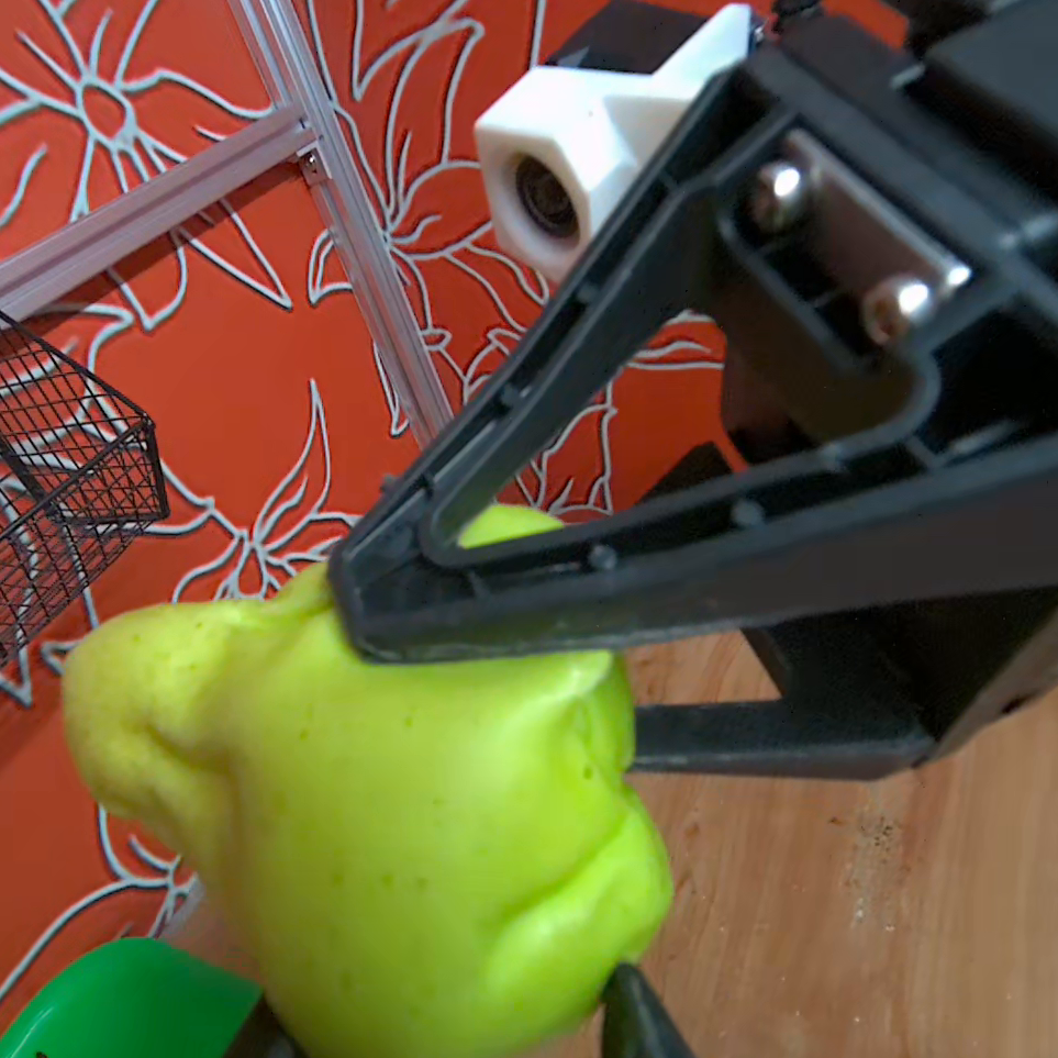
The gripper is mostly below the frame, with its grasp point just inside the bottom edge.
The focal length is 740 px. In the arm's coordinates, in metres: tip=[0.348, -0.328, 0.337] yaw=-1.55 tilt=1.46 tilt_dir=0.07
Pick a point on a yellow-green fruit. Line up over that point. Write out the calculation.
Yellow-green fruit: at (409, 823)
Going straight down, the gripper lands at: (446, 1008)
Gap right in the image ≈ 0.009 m (measured parallel to the ground, though from here the point appears left of the landing spot)
Gap up in the image ≈ 0.001 m
Image right, in the arm's axes = (cos(yaw), sin(yaw)) = (cos(-1.55), sin(-1.55)) = (0.021, -1.000)
Image up, in the arm's axes = (-sin(yaw), cos(yaw)) = (1.000, 0.021)
Move = gap right * image right + gap up * image up = 0.009 * (0.021, -1.000) + 0.001 * (1.000, 0.021) = (0.001, -0.009) m
New position = tip + move = (0.348, -0.328) + (0.001, -0.009) = (0.349, -0.337) m
Length of the move = sqrt(0.001^2 + (-0.009)^2) = 0.009 m
Lined up to begin with (within 0.02 m)? 0.009 < 0.02, so yes
